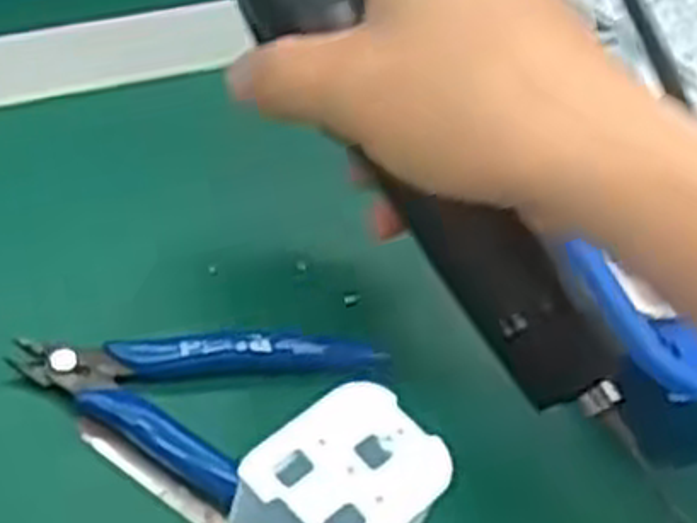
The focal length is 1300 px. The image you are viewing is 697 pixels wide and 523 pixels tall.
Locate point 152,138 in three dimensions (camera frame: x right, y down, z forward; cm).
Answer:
(-7.5, -4.7, 49.3)

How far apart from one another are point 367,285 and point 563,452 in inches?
3.81

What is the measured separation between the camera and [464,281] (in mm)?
390

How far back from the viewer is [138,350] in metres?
0.417

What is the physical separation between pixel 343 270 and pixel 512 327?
0.105 m

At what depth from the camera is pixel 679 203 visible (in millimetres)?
310

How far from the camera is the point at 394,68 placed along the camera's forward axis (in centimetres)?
34.8

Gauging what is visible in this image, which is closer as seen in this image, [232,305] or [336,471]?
[336,471]

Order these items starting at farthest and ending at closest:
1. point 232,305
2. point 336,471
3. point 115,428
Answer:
point 232,305 > point 115,428 > point 336,471

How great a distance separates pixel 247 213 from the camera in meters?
0.482

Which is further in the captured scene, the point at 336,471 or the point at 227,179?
the point at 227,179

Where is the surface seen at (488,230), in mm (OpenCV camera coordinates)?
(41, -9, 381)

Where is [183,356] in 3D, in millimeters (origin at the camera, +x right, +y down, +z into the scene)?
(-53, 31, 415)

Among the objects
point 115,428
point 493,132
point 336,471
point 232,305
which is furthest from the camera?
point 232,305

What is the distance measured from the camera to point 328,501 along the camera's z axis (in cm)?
22.3

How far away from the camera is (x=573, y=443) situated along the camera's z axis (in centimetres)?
41.4

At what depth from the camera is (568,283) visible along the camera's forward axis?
1.269 feet

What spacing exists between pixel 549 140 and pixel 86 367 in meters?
0.170

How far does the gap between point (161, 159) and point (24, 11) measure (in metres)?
0.144

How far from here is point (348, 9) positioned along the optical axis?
39.5 centimetres
